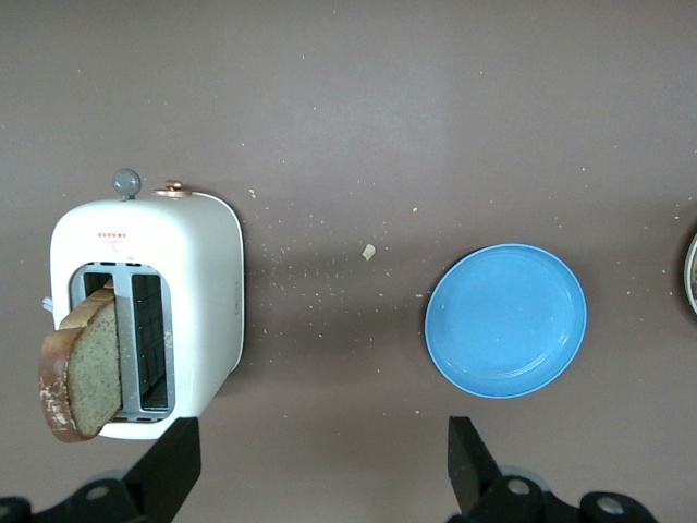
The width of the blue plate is 19.9 cm.
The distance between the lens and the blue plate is 53.0 cm.
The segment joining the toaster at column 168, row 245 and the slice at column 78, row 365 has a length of 11.3 cm.
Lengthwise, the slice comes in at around 10.5 cm.
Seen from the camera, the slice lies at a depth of 31.7 cm.
